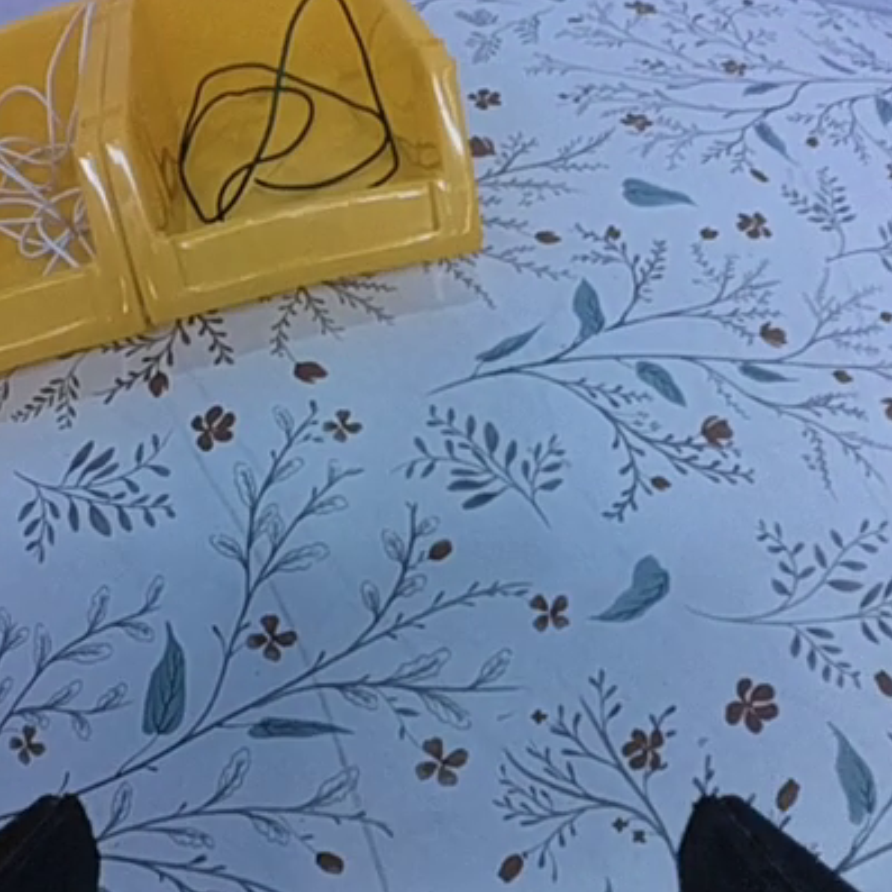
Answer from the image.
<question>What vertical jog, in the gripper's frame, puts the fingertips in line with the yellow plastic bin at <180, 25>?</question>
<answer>up by 13.7 cm</answer>
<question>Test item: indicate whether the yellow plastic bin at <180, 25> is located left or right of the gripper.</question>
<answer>left</answer>
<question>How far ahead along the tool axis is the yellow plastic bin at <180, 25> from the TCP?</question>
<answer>30.8 cm</answer>
